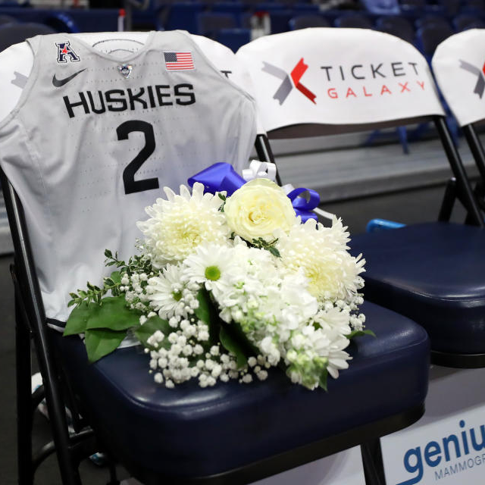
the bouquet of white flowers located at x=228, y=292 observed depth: 4.2 ft
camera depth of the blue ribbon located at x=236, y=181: 4.9 ft
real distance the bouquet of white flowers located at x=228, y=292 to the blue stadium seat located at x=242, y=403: 0.5 ft
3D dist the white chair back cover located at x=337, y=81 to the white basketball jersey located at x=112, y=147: 2.1 ft
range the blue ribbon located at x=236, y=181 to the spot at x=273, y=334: 1.1 ft
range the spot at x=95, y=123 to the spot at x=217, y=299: 1.6 ft
